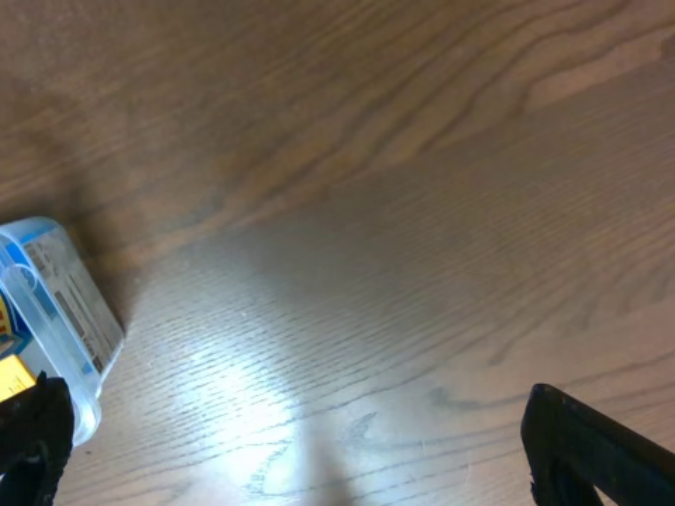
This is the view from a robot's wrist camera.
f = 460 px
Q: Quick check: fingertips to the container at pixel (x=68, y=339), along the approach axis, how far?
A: Approximately 14.7 cm.
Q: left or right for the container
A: Left.
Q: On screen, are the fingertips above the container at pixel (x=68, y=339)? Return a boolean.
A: False.
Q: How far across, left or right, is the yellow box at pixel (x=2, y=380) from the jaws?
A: 16.2 cm left.
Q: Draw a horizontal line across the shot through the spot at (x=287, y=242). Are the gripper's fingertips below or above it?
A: Below.
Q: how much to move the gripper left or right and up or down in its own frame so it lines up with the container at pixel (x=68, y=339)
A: 13.4 cm left, 8.6 cm down.
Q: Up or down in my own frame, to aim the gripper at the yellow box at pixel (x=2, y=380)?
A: Down.
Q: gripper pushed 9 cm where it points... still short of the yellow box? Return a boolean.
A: True
